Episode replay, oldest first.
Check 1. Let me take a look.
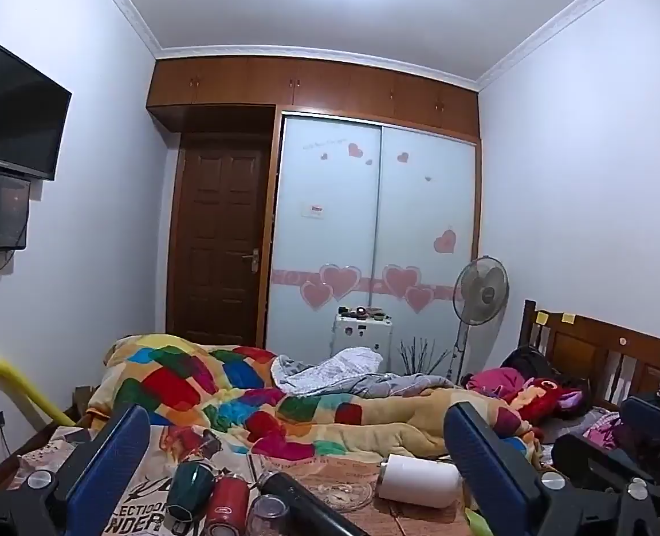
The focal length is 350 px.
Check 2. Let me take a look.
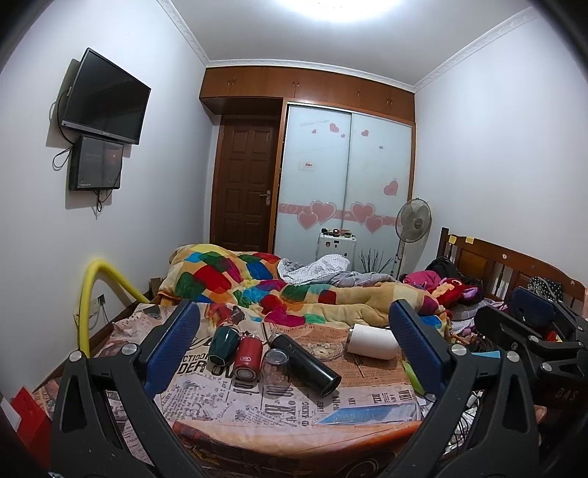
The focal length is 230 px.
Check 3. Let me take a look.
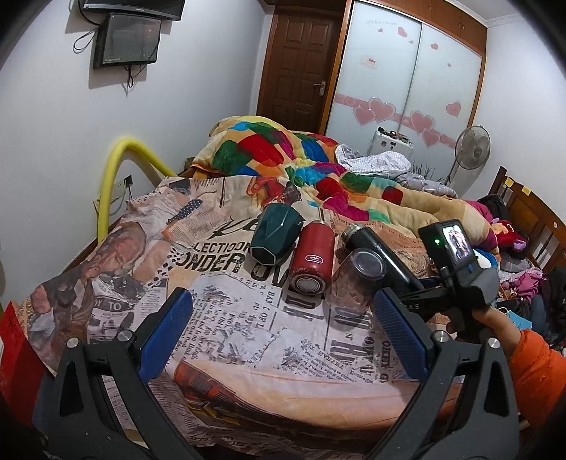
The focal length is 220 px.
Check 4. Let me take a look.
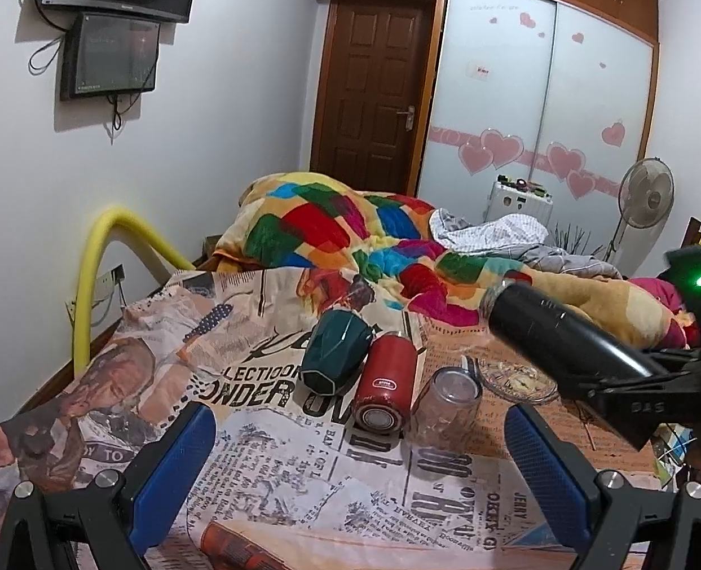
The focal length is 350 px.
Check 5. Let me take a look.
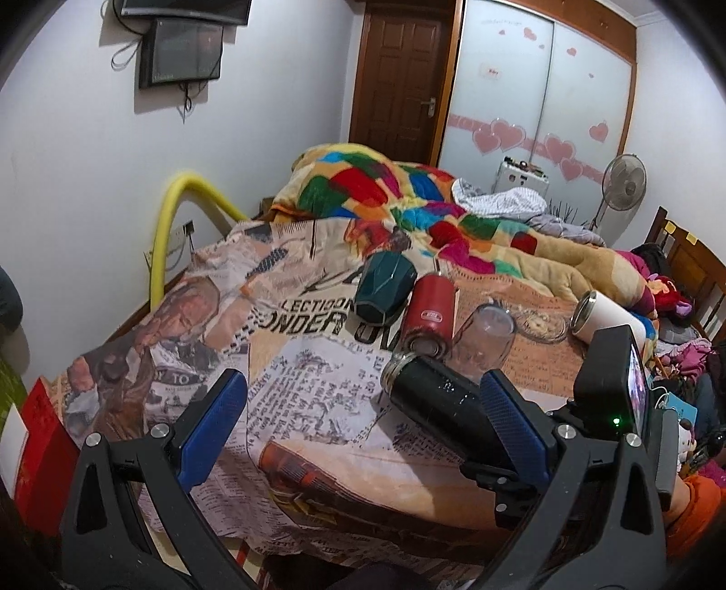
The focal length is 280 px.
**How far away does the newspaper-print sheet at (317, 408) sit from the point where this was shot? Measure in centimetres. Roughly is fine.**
approximately 27 cm

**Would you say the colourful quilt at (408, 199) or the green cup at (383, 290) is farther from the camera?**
the colourful quilt

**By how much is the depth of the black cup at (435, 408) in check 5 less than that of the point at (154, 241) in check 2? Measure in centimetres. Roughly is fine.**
150 cm

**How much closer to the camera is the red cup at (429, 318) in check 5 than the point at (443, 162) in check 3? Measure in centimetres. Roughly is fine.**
146 cm

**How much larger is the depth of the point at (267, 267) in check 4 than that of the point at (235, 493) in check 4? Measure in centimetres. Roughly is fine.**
approximately 54 cm

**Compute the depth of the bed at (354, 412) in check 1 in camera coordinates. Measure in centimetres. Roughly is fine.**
approximately 99 cm

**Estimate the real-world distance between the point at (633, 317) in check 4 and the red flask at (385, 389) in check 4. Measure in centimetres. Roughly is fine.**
approximately 70 cm

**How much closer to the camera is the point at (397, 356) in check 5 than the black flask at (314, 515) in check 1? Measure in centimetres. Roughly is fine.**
15 cm

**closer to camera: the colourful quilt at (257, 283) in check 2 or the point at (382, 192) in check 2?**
the colourful quilt at (257, 283) in check 2

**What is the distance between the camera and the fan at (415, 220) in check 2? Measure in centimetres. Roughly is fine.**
approximately 186 cm

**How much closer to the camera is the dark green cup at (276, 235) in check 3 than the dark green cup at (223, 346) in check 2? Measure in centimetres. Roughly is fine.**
15 cm

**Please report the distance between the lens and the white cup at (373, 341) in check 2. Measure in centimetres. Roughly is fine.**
approximately 51 cm

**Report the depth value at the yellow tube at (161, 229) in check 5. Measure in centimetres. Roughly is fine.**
approximately 90 cm

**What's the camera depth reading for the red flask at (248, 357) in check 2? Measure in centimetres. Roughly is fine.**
approximately 44 cm

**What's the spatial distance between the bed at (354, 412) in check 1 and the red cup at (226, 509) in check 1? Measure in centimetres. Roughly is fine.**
approximately 64 cm

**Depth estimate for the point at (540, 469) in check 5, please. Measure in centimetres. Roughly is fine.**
approximately 6 cm

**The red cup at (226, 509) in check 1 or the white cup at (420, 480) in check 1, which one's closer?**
the red cup

